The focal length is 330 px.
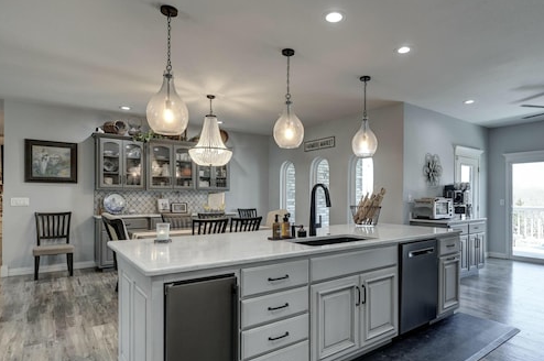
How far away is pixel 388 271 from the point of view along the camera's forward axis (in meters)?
2.54

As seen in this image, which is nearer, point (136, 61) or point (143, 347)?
point (143, 347)

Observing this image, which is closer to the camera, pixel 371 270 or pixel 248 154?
pixel 371 270

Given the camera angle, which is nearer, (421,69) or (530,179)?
(421,69)

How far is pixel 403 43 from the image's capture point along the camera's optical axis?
9.68ft

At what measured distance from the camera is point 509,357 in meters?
2.36

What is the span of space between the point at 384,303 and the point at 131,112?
17.3 feet

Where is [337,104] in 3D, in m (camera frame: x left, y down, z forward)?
(-1.03, -1.18, 5.07)

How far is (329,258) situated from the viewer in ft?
7.17

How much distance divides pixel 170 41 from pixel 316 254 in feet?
7.38

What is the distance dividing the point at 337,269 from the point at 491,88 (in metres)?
3.52

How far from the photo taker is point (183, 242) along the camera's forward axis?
2432mm

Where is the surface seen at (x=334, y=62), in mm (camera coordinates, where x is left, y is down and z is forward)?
(-665, -1237, 3446)

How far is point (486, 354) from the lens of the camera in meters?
2.41

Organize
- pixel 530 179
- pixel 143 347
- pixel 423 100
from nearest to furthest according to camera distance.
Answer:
pixel 143 347
pixel 423 100
pixel 530 179

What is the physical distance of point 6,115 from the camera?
5436 millimetres

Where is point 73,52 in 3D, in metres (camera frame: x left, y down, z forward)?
(1.90, -1.23, 3.44)

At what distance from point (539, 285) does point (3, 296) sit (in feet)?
23.0

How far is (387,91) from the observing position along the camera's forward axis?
4361 millimetres

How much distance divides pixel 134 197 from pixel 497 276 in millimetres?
6295

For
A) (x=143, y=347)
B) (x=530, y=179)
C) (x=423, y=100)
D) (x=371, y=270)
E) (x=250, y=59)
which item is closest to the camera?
(x=143, y=347)

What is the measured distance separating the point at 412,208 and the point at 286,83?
8.87 ft

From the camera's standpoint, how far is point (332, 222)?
622 centimetres
